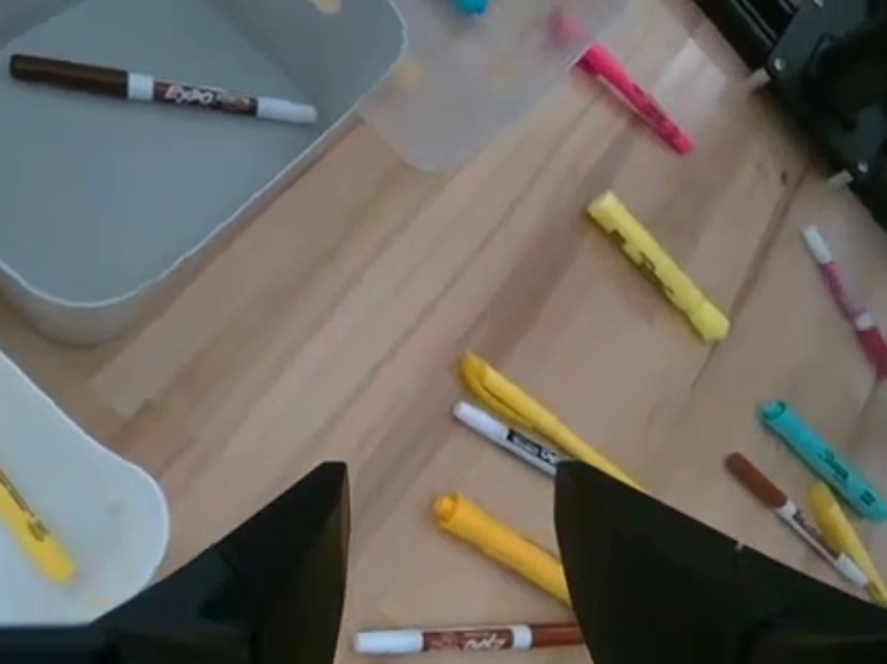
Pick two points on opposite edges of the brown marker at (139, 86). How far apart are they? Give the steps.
Physical size ≈ 13.6 cm
Edge pixels: (9, 65), (315, 116)
Size in the image = √((315 - 9)² + (116 - 65)²) = 310 px
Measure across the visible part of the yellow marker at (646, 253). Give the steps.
Physical size ≈ 12.2 cm
Edge pixels: (598, 199), (722, 338)
Size in the image = √((722 - 598)² + (338 - 199)²) = 186 px
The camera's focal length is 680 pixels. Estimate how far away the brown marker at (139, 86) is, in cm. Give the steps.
Distance = focal length × physical size / size in the image = 680 × 13.6 / 310 = 29.8 cm
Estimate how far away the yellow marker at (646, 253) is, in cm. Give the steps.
Distance = focal length × physical size / size in the image = 680 × 12.2 / 186 = 44.6 cm
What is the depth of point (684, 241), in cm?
45.7
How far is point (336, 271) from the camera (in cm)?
34.0
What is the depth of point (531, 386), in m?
0.376
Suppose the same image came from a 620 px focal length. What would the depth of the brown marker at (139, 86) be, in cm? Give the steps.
Distance = focal length × physical size / size in the image = 620 × 13.6 / 310 = 27.2 cm
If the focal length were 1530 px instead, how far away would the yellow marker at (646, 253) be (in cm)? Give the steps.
Distance = focal length × physical size / size in the image = 1530 × 12.2 / 186 = 100.4 cm
